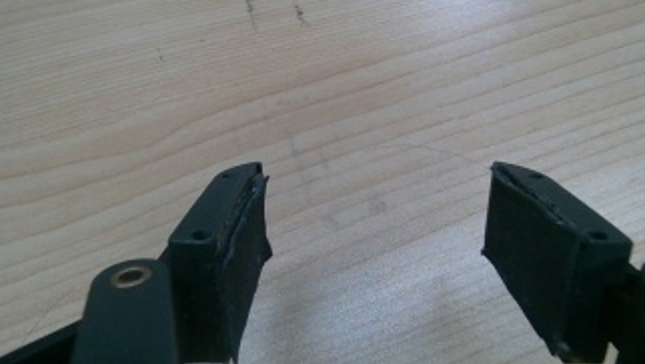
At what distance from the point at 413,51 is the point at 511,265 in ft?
0.371

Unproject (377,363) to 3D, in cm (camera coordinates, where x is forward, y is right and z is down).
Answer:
(12.0, 1.5, 5.0)

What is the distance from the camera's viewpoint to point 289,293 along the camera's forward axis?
0.131 metres

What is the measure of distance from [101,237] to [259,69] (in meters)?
0.087

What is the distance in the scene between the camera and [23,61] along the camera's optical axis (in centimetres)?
18.9

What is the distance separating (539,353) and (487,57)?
0.368ft

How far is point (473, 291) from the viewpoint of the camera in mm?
128

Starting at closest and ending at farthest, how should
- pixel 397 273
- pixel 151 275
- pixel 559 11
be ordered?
pixel 151 275, pixel 397 273, pixel 559 11

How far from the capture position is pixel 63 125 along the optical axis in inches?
6.67

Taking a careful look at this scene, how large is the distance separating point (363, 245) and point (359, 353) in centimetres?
3.2

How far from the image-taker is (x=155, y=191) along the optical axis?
0.152m

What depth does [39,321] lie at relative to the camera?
13.2cm

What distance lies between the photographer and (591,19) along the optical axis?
180mm

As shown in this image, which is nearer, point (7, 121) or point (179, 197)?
point (179, 197)

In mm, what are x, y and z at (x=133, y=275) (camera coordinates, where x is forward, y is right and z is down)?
(70, -30, 15)

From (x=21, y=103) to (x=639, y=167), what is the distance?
0.770 ft

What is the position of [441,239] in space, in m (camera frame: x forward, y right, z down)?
(0.137, 0.038, 0.018)

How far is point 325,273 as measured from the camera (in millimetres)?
134

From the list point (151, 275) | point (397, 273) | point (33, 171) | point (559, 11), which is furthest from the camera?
point (559, 11)

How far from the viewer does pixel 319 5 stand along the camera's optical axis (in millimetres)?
195

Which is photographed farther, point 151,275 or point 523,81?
point 523,81

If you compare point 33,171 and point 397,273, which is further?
point 33,171
